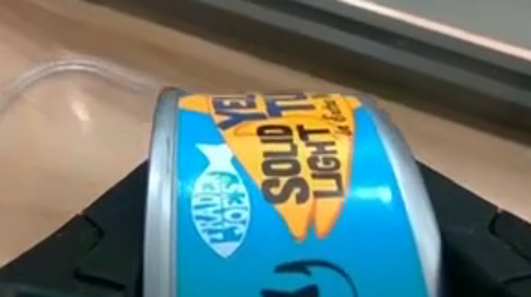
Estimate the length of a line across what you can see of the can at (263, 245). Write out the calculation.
Real size ≈ 3.5 cm
Edge pixels: (146, 245), (440, 245)
Size in pixels = 440 - 146 = 294 px
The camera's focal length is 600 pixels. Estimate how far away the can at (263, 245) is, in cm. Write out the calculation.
Distance from the camera = focal length * real size / size in pixels = 600 * 3.5 / 294 = 7.1 cm
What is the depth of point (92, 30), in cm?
21.6
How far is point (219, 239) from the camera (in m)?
0.07
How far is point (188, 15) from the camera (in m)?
0.21
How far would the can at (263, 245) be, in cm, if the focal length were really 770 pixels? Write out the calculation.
Distance from the camera = focal length * real size / size in pixels = 770 * 3.5 / 294 = 9.2 cm
